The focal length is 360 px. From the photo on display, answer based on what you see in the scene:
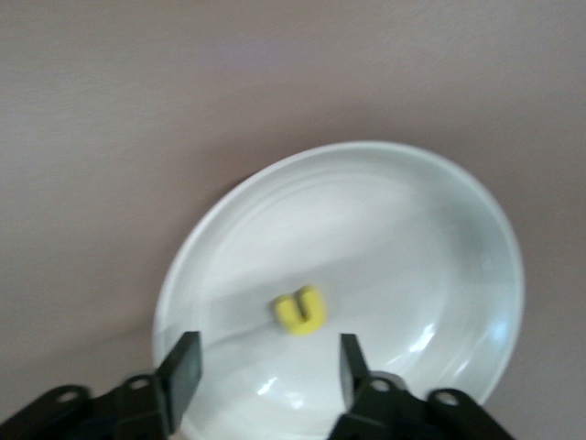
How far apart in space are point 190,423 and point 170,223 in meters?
0.106

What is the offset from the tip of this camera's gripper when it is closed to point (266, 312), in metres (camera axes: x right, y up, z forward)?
(-0.005, 0.010, 0.032)

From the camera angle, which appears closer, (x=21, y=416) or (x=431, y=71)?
(x=21, y=416)

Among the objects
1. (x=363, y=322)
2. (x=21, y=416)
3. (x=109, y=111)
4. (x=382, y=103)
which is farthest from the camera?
(x=363, y=322)

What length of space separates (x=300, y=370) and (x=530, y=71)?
216 millimetres

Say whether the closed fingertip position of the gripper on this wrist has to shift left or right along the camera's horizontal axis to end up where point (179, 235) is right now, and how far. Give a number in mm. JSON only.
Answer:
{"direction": "left", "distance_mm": 50}

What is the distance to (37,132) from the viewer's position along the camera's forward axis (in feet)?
0.535

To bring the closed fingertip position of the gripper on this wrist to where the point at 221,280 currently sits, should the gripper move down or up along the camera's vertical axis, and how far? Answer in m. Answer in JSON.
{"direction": "up", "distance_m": 0.029}

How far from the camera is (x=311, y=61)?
17.7 cm

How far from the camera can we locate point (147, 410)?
10.1 centimetres

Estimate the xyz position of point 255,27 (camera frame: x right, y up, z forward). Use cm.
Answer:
(-1.9, 9.3, 16.9)

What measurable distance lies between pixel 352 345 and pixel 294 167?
84mm

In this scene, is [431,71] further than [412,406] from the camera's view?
Yes

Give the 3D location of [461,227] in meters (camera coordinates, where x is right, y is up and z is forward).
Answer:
(0.092, -0.004, 0.196)

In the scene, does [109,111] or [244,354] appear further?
[244,354]

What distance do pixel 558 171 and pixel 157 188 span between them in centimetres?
23.4

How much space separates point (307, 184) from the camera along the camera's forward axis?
0.591 ft

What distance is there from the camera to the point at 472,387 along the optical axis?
0.707 feet

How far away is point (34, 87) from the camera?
0.159 m

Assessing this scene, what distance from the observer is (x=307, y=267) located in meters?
0.194

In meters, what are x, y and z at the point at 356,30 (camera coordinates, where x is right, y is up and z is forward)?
(0.031, 0.096, 0.177)

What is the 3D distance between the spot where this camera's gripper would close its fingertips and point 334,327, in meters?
0.054

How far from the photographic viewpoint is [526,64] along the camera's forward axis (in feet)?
0.645

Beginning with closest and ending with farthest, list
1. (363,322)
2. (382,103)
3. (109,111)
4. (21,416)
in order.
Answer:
(21,416) → (109,111) → (382,103) → (363,322)

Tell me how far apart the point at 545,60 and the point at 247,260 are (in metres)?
0.200

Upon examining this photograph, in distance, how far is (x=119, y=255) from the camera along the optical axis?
18.1 centimetres

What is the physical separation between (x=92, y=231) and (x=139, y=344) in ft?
0.220
